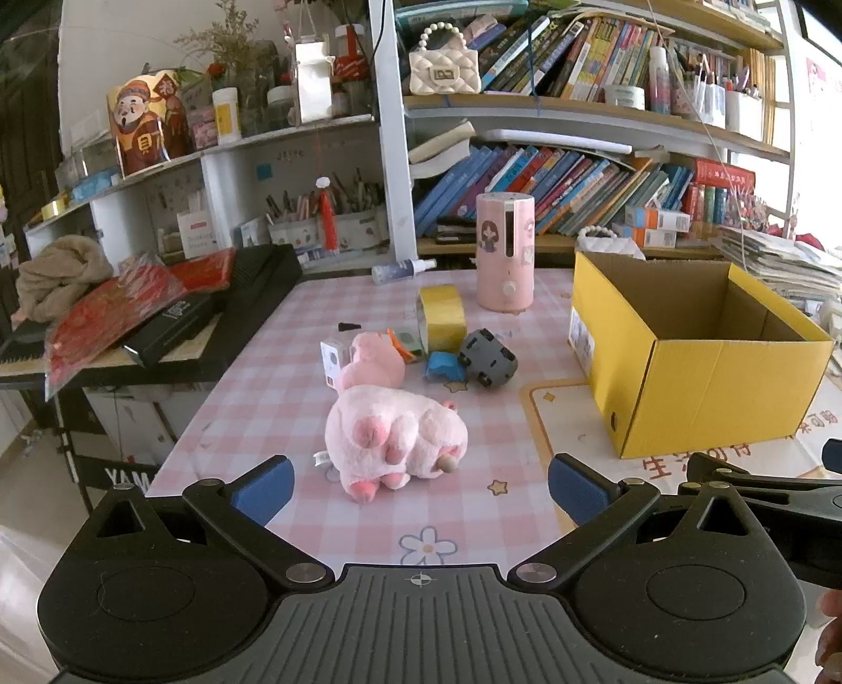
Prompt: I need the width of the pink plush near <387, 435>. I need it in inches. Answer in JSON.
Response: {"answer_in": 2.8}

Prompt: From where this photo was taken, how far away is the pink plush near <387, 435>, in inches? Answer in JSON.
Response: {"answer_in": 10.4}

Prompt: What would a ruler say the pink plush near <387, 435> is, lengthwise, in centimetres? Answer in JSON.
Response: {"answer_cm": 10.2}

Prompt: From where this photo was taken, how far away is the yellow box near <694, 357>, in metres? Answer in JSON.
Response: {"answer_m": 0.247}

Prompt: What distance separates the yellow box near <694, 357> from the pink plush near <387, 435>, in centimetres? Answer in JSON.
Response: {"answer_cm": 23.6}

